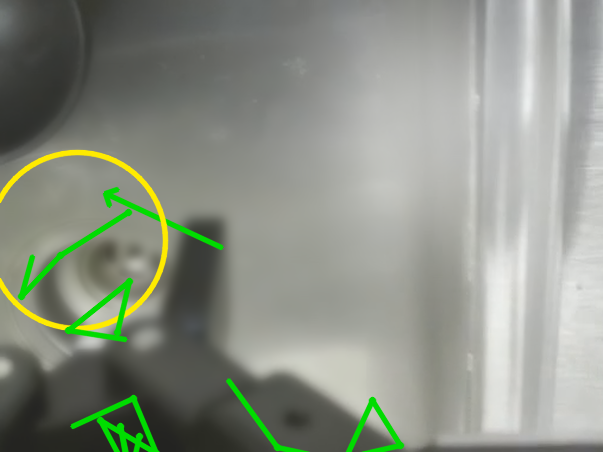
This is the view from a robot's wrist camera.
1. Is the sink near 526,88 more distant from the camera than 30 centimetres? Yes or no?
no
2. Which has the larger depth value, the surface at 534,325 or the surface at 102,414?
surface at 534,325
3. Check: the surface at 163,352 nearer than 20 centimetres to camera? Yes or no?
yes
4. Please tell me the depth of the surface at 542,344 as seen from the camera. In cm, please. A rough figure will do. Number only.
30
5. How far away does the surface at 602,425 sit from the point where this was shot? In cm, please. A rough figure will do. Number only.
32
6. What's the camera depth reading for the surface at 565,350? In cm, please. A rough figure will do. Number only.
31
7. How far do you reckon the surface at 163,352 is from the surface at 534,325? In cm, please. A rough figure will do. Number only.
21
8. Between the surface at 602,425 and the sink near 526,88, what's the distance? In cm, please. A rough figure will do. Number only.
14
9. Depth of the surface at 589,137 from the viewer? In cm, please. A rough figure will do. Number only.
26
